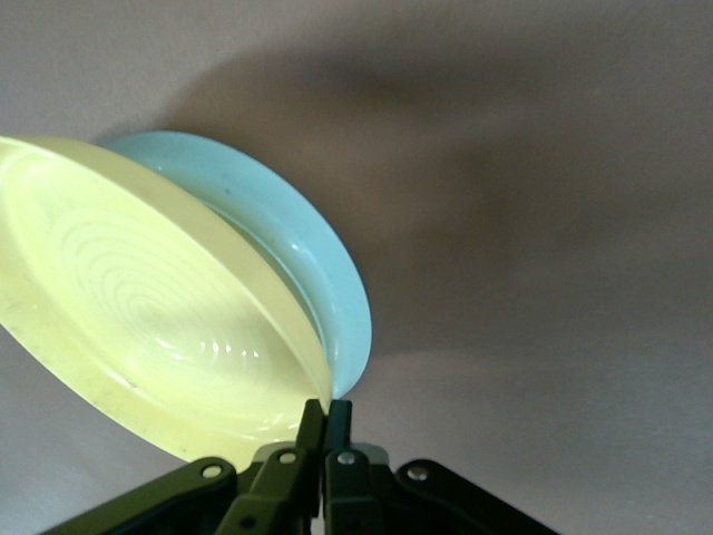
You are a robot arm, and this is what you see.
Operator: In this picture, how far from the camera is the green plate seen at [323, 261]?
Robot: 18.1 centimeters.
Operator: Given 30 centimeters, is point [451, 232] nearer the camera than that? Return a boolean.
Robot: True
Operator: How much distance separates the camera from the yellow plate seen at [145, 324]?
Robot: 17.9 centimeters.
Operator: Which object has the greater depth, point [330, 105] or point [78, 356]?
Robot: Point [78, 356].
